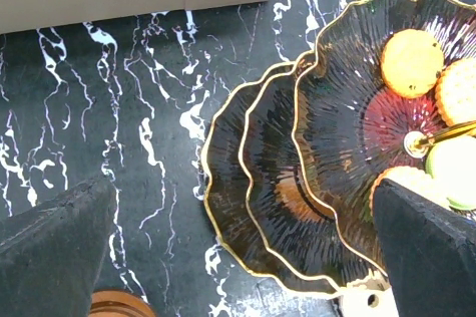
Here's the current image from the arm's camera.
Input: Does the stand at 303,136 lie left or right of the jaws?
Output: right
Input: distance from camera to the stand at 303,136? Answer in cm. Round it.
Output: 23
